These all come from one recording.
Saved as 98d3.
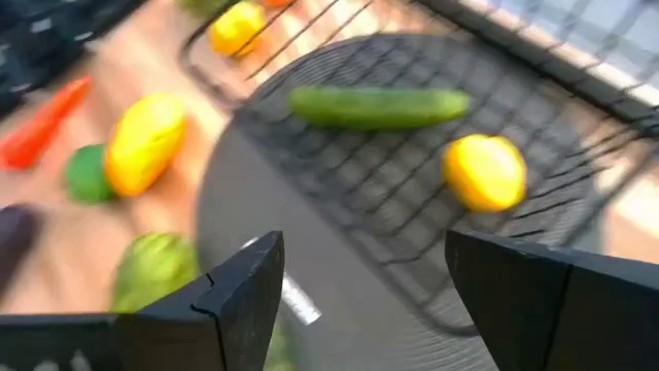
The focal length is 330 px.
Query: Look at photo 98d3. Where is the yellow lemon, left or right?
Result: right
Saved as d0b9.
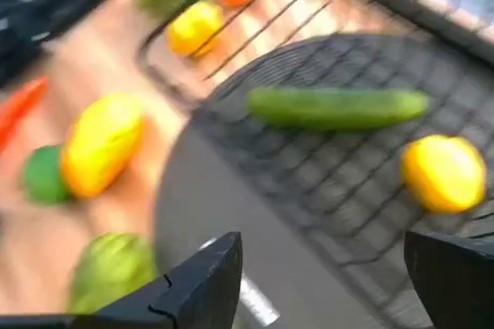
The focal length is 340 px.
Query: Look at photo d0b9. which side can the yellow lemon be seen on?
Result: right
